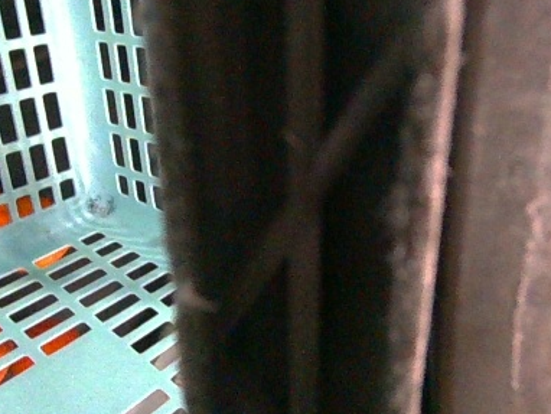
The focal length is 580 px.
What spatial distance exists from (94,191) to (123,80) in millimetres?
76

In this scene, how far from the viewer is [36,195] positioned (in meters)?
0.345

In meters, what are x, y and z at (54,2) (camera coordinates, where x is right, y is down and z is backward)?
(-0.121, -0.112, -0.312)

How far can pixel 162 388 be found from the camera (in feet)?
0.846

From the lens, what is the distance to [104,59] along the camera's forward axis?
32.7 cm

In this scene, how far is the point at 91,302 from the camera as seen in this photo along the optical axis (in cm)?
31.0

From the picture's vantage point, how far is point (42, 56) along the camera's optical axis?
12.61 inches

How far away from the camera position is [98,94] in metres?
0.338

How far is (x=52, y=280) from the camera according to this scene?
32.8cm

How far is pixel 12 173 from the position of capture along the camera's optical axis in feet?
1.085

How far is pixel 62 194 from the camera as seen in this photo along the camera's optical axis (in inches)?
14.04

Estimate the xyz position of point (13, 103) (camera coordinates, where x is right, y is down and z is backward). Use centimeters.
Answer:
(-14.3, -5.7, -31.8)

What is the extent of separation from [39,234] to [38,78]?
0.092 meters

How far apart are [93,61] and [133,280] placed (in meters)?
0.126

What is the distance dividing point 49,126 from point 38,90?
0.073 feet

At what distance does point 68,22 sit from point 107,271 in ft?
0.463

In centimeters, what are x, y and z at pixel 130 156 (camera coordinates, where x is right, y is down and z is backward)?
(-8.6, -3.0, -34.8)

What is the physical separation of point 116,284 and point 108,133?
0.091 meters
